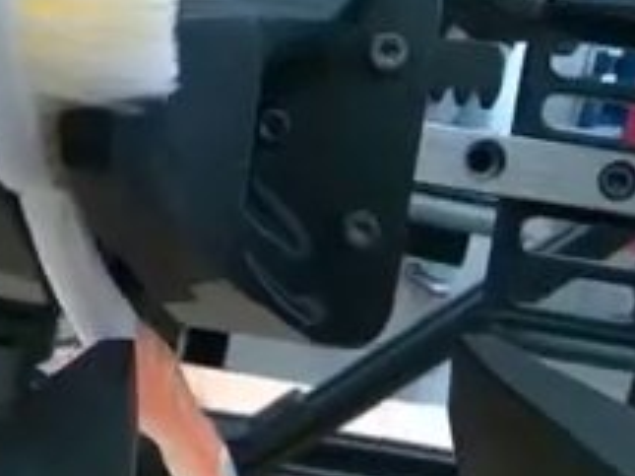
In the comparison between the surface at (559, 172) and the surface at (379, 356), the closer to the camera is the surface at (559, 172).
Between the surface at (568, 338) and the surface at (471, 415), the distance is 5.1 cm.
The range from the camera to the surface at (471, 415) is 10.2 cm.
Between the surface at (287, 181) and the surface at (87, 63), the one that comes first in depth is the surface at (87, 63).
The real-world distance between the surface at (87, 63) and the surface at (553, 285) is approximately 9.8 cm.
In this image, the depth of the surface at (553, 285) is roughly 14.7 cm.
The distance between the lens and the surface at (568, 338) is 14.8 cm.
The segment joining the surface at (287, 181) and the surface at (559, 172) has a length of 4.1 cm.
